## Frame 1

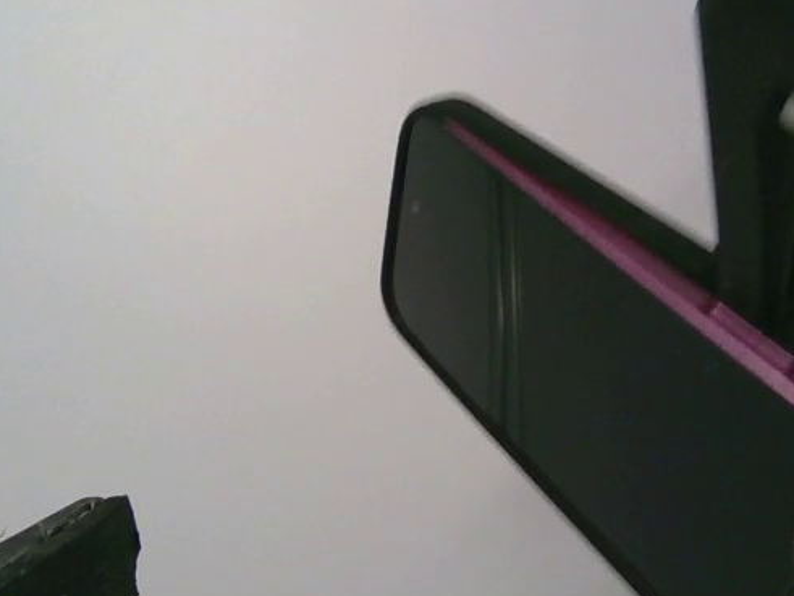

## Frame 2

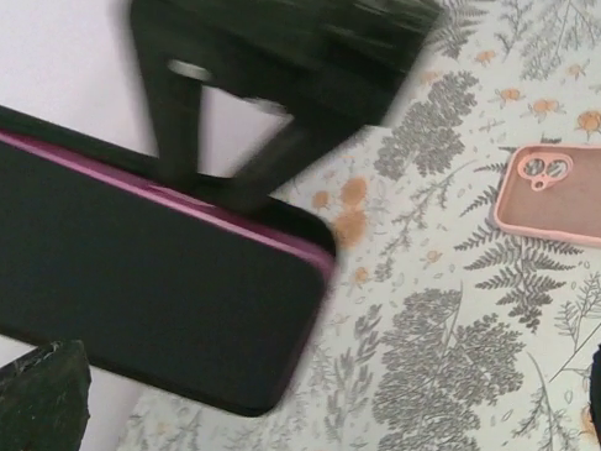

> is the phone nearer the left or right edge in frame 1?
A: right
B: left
A
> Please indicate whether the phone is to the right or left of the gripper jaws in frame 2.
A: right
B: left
B
